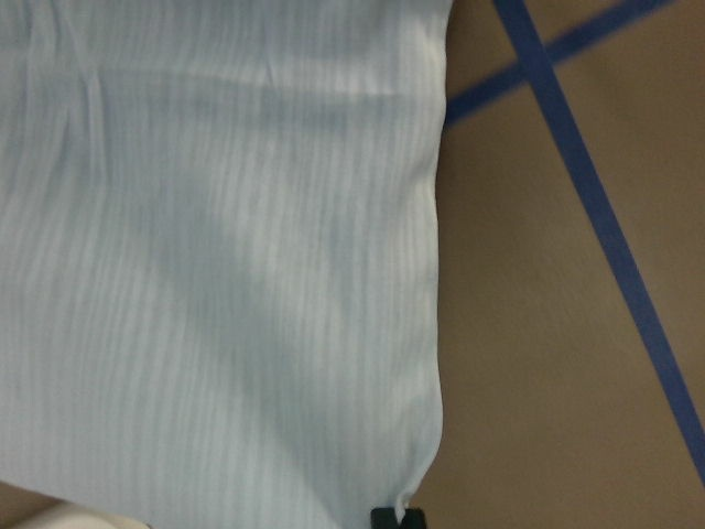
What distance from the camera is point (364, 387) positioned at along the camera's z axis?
18.2 cm

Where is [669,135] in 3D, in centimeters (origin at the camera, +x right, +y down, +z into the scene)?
(12.2, -5.0, 19.7)

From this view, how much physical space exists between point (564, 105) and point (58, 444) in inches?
9.27

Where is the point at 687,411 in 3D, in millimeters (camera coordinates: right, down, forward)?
(154, 69, 234)

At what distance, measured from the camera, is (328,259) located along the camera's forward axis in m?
0.183

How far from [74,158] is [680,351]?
0.869 feet

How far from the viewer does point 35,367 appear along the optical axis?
0.198 m

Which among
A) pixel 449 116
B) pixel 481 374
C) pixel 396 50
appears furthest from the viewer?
pixel 481 374

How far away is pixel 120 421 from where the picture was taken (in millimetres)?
194

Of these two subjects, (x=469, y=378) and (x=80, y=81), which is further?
(x=469, y=378)

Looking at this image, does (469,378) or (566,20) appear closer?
(566,20)

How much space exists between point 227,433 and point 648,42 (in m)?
0.214

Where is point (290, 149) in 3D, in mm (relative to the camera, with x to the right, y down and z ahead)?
(-23, -41, 182)

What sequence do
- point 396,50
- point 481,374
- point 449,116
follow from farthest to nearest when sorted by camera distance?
point 481,374
point 449,116
point 396,50

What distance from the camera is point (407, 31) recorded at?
0.565ft

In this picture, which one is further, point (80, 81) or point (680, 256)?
point (680, 256)

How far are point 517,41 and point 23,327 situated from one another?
0.712 ft

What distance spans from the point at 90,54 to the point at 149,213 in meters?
0.062

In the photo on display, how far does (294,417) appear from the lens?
0.189 meters

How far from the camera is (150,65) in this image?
7.27 inches

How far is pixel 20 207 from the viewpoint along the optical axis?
19.6 centimetres

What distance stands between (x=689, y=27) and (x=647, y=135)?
1.57 inches

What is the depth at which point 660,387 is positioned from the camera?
0.757 feet
